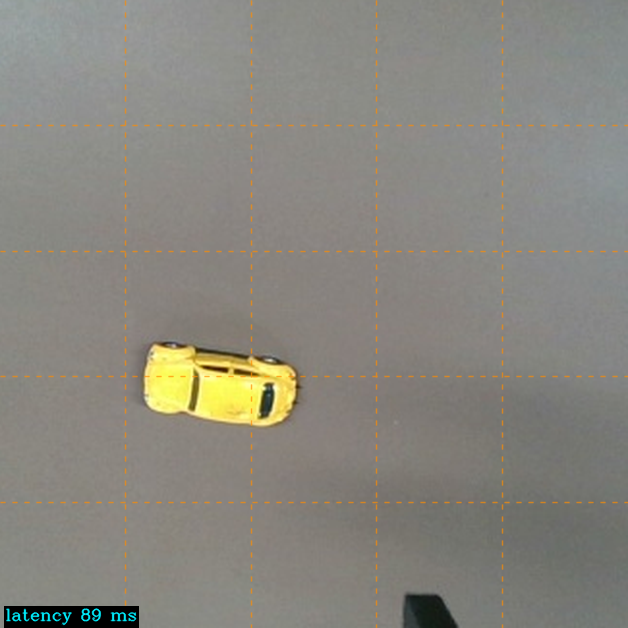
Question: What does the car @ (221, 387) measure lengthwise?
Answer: 108 millimetres

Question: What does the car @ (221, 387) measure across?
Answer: 45 millimetres

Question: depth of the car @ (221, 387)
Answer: 505 millimetres

